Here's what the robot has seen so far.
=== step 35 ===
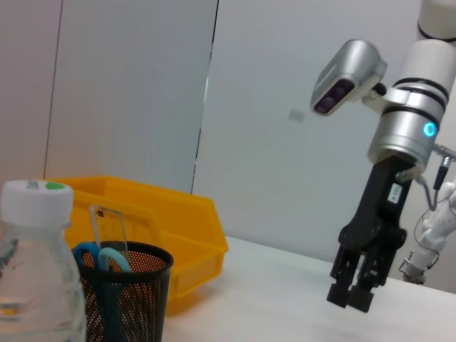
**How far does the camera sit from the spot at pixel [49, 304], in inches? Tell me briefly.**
It's 8 in away.

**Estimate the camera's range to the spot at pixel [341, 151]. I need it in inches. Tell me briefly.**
32 in from the camera.

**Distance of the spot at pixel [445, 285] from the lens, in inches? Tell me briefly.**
The spot at pixel [445, 285] sits about 95 in away.

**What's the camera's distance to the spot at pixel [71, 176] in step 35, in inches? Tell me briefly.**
Its depth is about 24 in.

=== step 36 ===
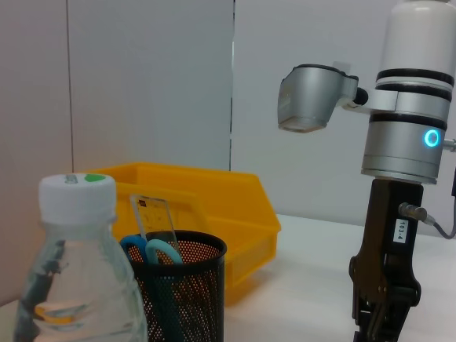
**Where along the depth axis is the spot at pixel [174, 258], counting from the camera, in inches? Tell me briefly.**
Maybe 12 in.

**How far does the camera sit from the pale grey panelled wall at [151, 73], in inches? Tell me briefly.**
Somewhere near 27 in.

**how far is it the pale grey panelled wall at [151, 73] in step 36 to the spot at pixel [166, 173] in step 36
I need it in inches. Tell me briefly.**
~6 in

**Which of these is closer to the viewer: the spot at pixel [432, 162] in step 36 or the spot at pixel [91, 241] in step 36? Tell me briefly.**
Closer: the spot at pixel [91, 241] in step 36

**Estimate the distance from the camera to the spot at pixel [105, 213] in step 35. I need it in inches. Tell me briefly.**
About 12 in.

